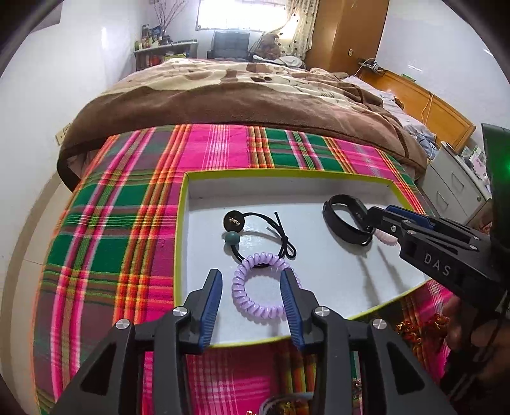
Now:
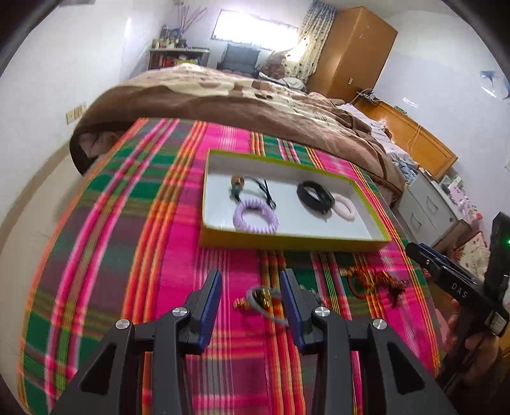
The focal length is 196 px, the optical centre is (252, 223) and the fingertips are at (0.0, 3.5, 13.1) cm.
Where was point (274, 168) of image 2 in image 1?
[289, 183]
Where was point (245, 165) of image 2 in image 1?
[245, 185]
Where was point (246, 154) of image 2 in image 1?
[246, 168]
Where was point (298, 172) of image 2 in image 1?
[323, 183]
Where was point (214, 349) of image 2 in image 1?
out of view
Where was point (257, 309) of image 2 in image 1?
out of view
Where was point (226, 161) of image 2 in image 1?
[216, 185]
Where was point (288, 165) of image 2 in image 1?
[307, 175]
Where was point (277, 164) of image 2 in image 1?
[292, 177]
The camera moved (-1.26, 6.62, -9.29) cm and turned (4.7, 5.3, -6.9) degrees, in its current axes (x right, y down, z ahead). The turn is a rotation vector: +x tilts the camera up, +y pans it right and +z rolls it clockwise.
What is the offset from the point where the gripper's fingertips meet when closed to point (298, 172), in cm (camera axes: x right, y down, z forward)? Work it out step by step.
Same point in image 1: (323, 183)
Lens distortion: small
Corrected for the turn = (323, 183) rotated by (-4.7, -5.3, 6.9) degrees = (306, 208)
Parallax in y = 208 − 172 = 36 px
Pixels from centre = 208 − 223 = -15 px
Depth = (focal length × move down − pixels from centre × move ahead) ÷ parallax = (196 × 6.62 − (-15) × (-9.29)) ÷ 36 = (1297.52 − 139.35) ÷ 36 = 1158.17 ÷ 36 = 32.2 cm
Right of the camera ≈ 7.9 cm
Down from the camera ≈ -8.7 cm
Offset = (right, down, depth) − fingertips = (7.9, -8.7, 32.2) − (0.0, 3.5, 13.1) = (7.9, -12.2, 19.1) cm
Between the fingers? no
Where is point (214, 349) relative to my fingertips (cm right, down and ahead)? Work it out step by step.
Same point in image 1: out of view, so can't triangulate
Depth by eye ≈ 13.5 cm
Right of the camera ≈ -3.1 cm
Down from the camera ≈ 10.4 cm
Offset = (right, down, depth) − fingertips = (-3.1, 10.4, 13.5) − (0.0, 3.5, 13.1) = (-3.1, 6.9, 0.4) cm
Between the fingers? no
